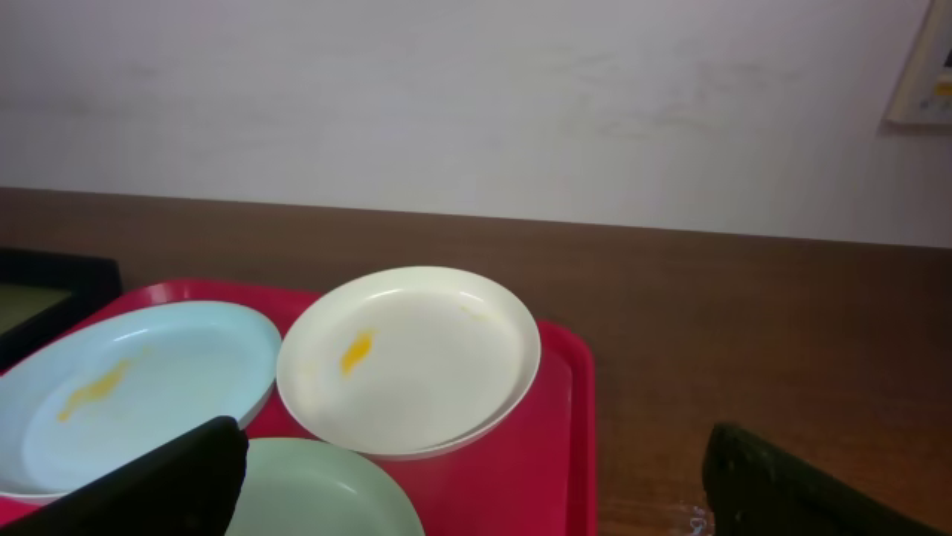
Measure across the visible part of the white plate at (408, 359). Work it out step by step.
True span ≈ 18.4 cm
Edges: (278, 362), (537, 362)
Apparent span = 537 − 278 = 259 px
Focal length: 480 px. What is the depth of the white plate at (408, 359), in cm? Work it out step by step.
Depth = focal length × true span ÷ apparent span = 480 × 18.4 ÷ 259 = 34.1 cm
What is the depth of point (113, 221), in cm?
62.1
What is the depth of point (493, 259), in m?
0.539
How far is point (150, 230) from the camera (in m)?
0.599
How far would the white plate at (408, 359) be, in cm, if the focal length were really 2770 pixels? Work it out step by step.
Depth = focal length × true span ÷ apparent span = 2770 × 18.4 ÷ 259 = 196.8 cm
